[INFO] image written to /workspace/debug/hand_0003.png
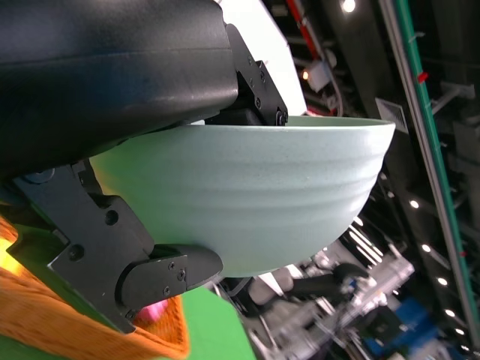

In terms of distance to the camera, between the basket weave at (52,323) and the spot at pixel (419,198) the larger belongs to the spot at pixel (419,198).
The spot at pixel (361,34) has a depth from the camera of 13 feet.
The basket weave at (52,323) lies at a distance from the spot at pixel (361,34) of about 15 feet.
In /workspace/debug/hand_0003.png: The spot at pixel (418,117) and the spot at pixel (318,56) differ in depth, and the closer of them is the spot at pixel (418,117).
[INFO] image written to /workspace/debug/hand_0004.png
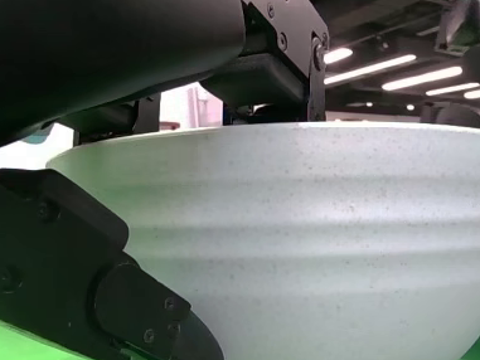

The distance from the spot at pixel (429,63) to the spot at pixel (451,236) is 23 feet.
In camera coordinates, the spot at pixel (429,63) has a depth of 21 feet.
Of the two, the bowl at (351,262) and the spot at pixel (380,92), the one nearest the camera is the bowl at (351,262).
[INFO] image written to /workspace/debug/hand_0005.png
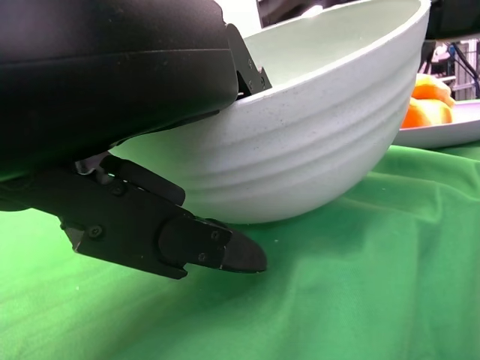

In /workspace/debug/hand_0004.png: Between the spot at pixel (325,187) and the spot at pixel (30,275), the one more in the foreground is the spot at pixel (30,275).
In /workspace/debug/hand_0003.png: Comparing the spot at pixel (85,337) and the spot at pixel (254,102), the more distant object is the spot at pixel (85,337).
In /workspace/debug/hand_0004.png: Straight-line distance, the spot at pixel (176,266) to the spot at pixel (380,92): 23 feet.
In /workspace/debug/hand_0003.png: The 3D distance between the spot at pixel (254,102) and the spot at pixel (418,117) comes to 14 feet.
